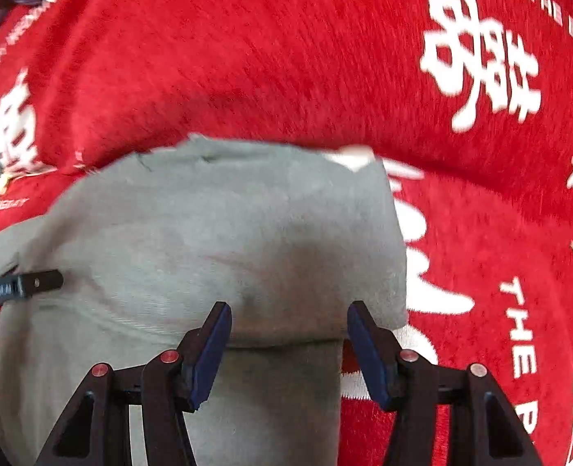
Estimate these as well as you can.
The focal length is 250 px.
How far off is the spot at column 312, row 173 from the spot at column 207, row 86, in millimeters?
roughly 145 mm
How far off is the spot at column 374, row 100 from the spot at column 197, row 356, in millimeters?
roughly 244 mm
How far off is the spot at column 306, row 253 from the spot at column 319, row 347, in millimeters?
roughly 70 mm
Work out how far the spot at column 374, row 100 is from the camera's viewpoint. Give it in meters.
That's 0.208 m.
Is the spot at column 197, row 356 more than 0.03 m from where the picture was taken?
yes
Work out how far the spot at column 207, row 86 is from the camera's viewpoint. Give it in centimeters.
The camera is 22.0 cm from the spot at column 207, row 86.
